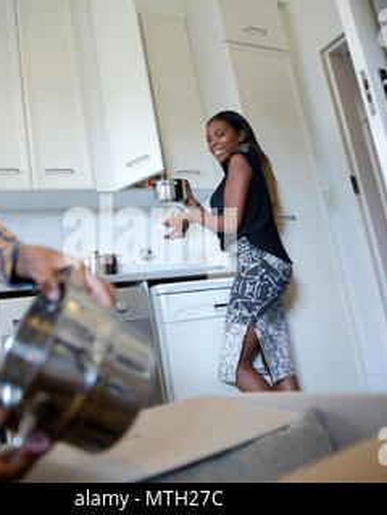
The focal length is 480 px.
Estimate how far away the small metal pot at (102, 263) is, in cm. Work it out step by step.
Endpoints: (85, 262), (118, 262)
Physical size ≈ 13.8 cm
Size in the image = 118 − 85 = 33 px
Distance from the camera = focal length × physical size / size in the image = 480 × 13.8 / 33 = 200.7 cm
